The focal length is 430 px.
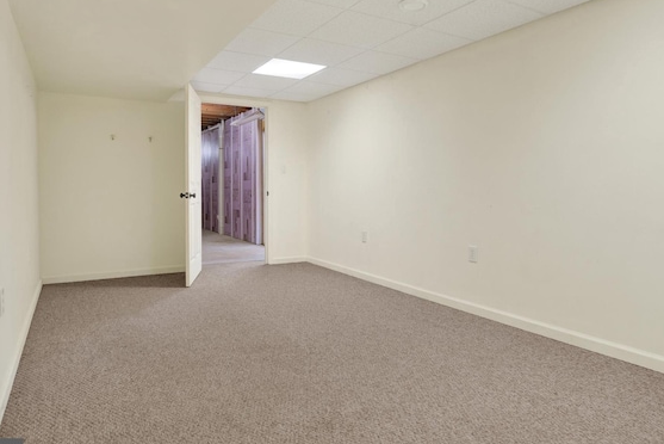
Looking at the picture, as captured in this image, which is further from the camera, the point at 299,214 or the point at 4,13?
the point at 299,214

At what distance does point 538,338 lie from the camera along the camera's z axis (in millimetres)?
2868

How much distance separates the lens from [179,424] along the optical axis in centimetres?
178

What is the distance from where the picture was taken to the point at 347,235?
16.3ft

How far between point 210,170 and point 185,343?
777 cm

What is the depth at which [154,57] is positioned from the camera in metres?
3.34

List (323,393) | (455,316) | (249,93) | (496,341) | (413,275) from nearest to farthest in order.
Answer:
(323,393) → (496,341) → (455,316) → (413,275) → (249,93)

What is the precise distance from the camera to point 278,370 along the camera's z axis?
7.61ft

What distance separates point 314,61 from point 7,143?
239 centimetres

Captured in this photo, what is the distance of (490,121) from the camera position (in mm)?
3237

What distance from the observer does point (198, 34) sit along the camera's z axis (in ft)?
9.52

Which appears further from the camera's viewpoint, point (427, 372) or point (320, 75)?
point (320, 75)

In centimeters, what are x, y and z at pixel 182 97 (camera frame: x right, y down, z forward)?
(-176, -147, 498)

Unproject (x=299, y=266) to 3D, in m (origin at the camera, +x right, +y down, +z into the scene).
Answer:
(-0.41, 0.56, 5.41)

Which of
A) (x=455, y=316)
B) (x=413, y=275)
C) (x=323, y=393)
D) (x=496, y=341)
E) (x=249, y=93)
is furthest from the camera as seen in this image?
(x=249, y=93)

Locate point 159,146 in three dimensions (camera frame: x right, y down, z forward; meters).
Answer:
(-2.05, -0.90, 5.02)

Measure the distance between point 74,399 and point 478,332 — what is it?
7.93 ft

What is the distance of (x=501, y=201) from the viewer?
3190 millimetres

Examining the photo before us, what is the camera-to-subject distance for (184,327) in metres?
3.03

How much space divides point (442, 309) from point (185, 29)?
284cm

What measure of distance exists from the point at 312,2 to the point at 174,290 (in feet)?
9.65

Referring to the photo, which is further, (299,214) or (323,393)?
(299,214)

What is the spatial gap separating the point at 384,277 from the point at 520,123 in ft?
6.66
